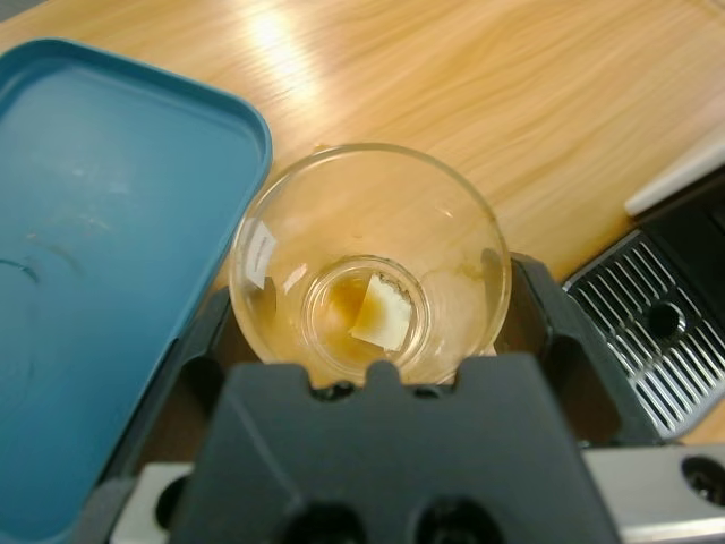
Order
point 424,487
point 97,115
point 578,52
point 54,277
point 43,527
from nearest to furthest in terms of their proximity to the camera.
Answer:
1. point 424,487
2. point 43,527
3. point 54,277
4. point 97,115
5. point 578,52

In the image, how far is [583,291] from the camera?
0.155 metres

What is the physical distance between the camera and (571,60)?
0.724 ft

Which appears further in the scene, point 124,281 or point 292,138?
point 292,138

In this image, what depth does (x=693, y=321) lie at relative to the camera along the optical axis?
0.506 ft

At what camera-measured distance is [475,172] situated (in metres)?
0.195

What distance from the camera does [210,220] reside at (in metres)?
0.171

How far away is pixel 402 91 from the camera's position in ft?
0.670

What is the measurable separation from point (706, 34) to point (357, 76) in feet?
0.912

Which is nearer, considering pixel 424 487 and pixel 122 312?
pixel 424 487

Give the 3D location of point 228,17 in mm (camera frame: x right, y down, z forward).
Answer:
(-89, -173, 207)

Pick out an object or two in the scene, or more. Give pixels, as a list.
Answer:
- small clear glass (368,255)

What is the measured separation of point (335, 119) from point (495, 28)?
0.428 ft

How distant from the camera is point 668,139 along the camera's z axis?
212mm

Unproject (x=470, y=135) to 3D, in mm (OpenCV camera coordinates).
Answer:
(60, -94, 201)

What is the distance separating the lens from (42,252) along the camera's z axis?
0.161 metres

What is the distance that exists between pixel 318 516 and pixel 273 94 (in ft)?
0.714

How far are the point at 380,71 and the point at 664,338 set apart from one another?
0.210 metres
